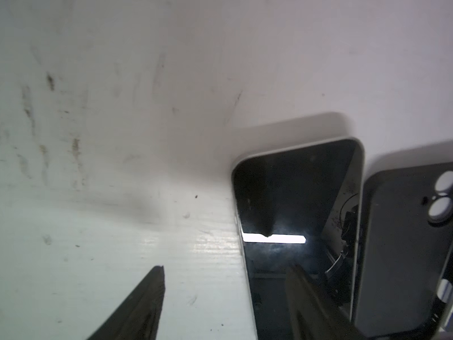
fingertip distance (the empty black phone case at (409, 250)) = 5.1 inches.
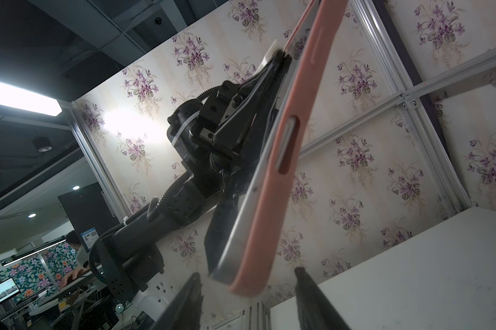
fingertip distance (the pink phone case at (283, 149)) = 2.5 inches.
